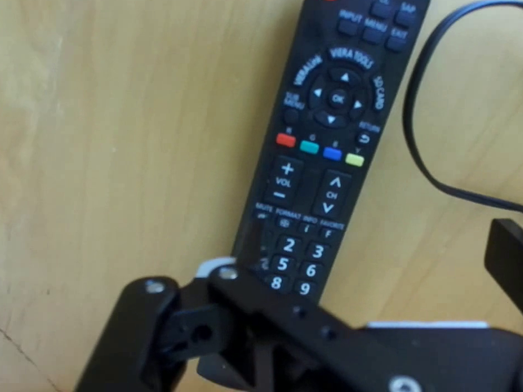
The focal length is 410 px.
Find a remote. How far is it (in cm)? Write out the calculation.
Location: (323, 131)
Endpoints: (272, 112), (375, 151)
Span in pixels = √((375 − 272)² + (151 − 112)²) = 110 px
Real span ≈ 4.8 cm
Depth = focal length × real span / span in pixels = 410 × 4.8 / 110 = 17.9 cm
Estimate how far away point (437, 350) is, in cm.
8.9
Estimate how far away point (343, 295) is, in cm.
23.1
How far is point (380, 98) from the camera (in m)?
0.172
